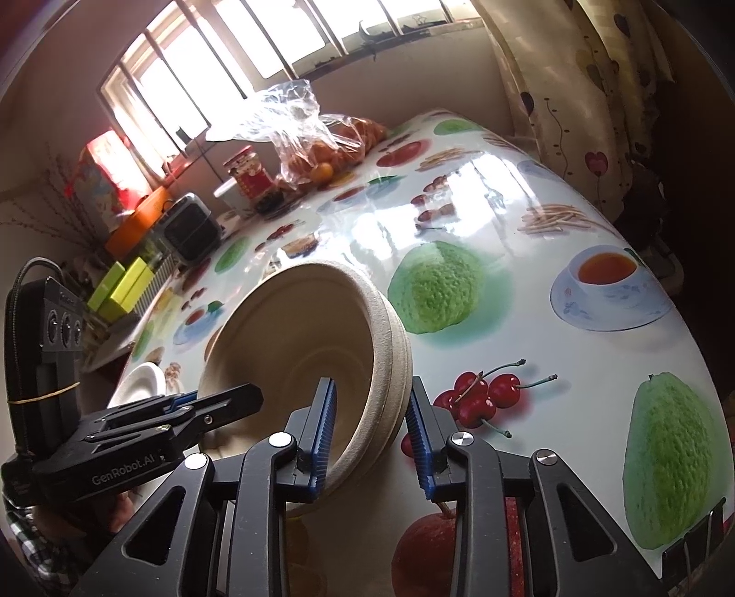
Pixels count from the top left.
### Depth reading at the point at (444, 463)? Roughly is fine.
Depth: 71 millimeters.

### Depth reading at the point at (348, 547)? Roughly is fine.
Depth: 109 millimeters.

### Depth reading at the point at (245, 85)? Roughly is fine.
Depth: 528 millimeters.

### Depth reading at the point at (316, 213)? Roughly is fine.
Depth: 380 millimeters.

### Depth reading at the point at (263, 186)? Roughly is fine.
Depth: 466 millimeters.

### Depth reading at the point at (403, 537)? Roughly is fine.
Depth: 104 millimeters.

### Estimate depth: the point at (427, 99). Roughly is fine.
Roughly 518 millimeters from the viewpoint.

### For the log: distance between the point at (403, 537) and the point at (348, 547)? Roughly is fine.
approx 31 millimeters

